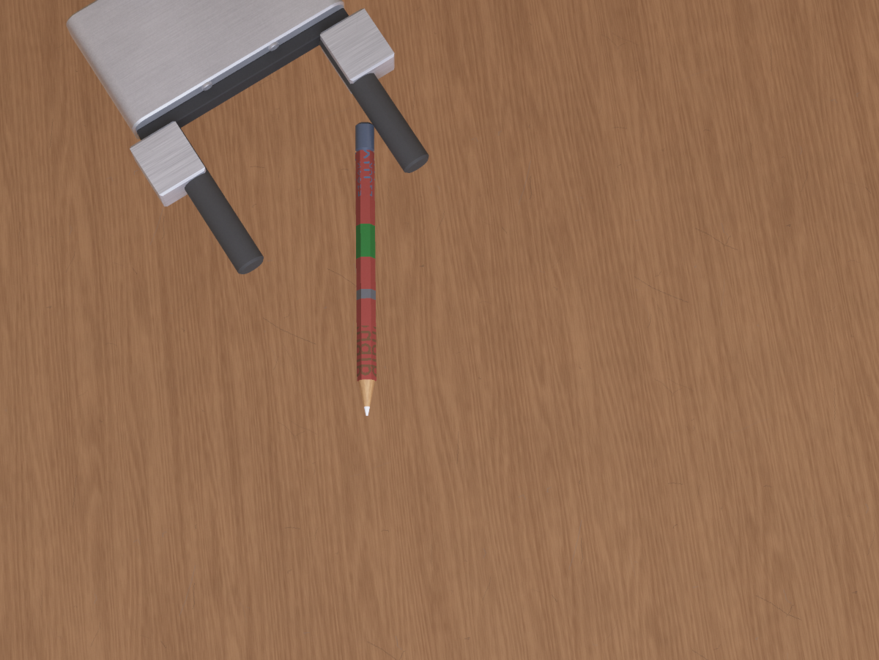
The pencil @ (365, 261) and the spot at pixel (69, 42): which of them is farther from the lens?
The spot at pixel (69, 42)

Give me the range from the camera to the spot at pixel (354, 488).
5.8 ft

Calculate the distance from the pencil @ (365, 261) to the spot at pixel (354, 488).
3.3 ft

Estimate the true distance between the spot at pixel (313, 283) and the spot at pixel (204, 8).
3.4 ft

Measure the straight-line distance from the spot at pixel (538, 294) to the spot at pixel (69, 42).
1.8 ft

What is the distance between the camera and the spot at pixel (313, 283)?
6.0 ft

